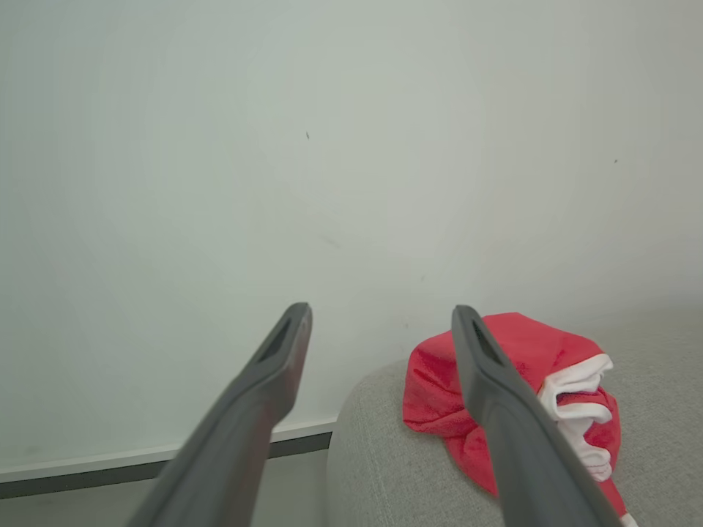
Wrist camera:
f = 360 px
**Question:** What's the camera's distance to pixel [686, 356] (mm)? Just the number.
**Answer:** 329

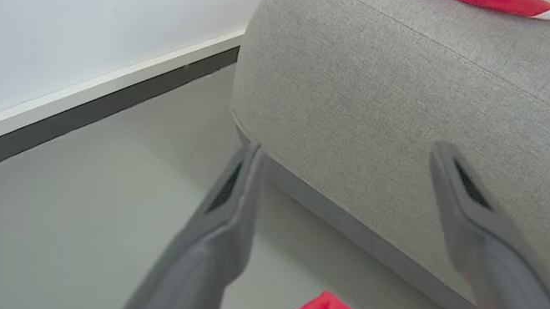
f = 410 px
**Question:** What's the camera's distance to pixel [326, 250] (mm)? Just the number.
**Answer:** 569

